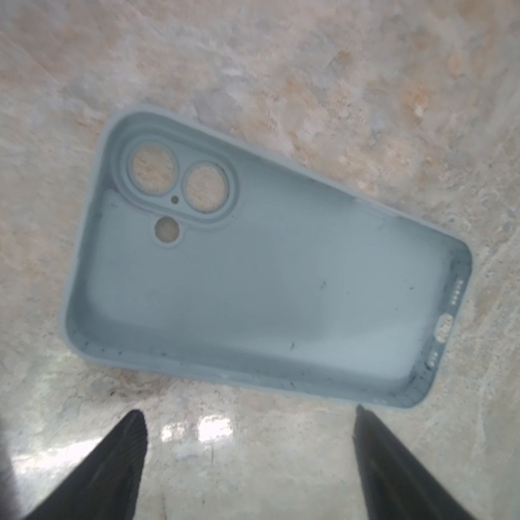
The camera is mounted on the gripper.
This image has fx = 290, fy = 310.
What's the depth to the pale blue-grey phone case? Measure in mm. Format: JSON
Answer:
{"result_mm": 117}
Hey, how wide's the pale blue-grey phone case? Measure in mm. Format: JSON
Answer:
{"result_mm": 82}
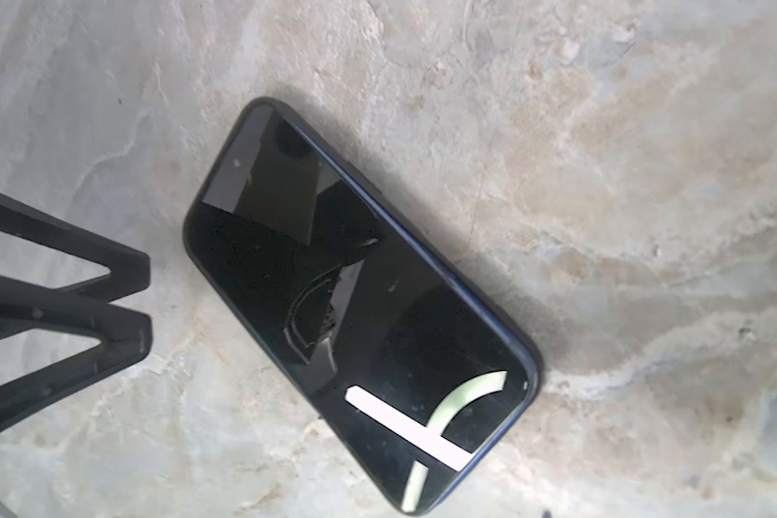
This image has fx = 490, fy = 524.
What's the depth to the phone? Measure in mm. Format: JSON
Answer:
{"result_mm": 179}
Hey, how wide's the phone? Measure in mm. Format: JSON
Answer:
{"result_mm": 77}
